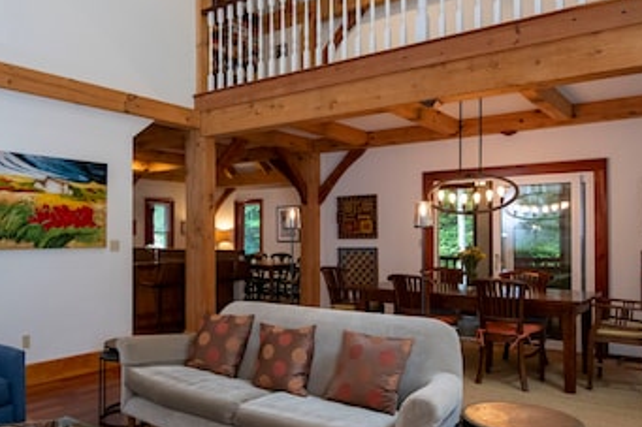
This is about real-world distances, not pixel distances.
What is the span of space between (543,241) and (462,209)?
65.6 inches

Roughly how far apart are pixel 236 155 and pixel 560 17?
4.08 metres

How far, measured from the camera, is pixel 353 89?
4.99 metres

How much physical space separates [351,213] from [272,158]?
55.4 inches

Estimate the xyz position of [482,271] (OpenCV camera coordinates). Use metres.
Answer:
(1.99, 0.73, 7.59)

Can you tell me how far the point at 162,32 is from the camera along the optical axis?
5.72 meters

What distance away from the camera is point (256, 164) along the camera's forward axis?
32.9ft

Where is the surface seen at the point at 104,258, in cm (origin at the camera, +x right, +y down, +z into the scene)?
(-210, 44, 519)

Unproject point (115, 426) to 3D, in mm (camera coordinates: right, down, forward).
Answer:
(-1374, 1420, 3607)

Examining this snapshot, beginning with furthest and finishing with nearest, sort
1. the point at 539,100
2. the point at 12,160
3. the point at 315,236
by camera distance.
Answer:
the point at 315,236 → the point at 539,100 → the point at 12,160

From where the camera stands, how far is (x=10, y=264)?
14.3ft

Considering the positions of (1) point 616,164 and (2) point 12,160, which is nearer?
(2) point 12,160

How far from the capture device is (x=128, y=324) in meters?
5.44

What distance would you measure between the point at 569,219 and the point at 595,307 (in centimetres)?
159

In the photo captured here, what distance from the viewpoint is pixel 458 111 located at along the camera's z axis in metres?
6.94

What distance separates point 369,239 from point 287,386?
5.26m

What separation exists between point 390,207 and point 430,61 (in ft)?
12.0

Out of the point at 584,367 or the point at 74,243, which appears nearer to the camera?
the point at 74,243

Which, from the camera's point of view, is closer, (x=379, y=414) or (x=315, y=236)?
(x=379, y=414)

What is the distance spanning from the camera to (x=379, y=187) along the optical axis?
26.9 ft

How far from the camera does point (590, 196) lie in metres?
6.95

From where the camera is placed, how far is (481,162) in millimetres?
7440

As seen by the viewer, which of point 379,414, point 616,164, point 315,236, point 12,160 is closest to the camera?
point 379,414
